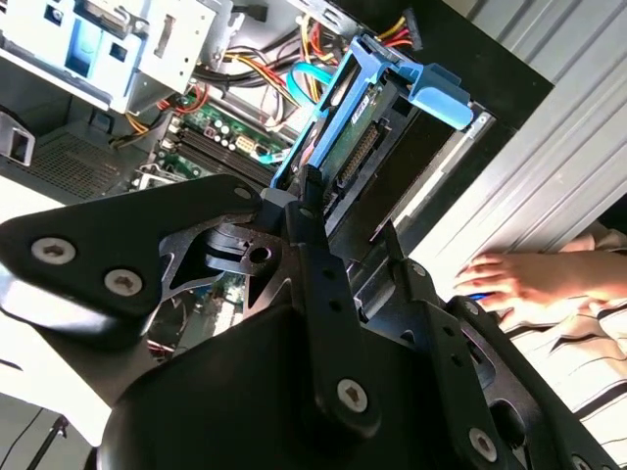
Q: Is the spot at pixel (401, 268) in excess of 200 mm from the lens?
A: No.
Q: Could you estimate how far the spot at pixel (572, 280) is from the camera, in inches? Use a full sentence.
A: In camera coordinates, the spot at pixel (572, 280) has a depth of 19.7 in.
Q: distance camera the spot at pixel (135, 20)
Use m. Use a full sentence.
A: Seen from the camera, the spot at pixel (135, 20) lies at a depth of 0.254 m.
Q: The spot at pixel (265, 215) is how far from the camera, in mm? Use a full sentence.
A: The spot at pixel (265, 215) sits 118 mm from the camera.
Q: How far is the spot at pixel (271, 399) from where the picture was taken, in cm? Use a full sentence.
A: The camera is separated from the spot at pixel (271, 399) by 6.6 cm.
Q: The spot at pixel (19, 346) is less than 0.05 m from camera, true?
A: No.
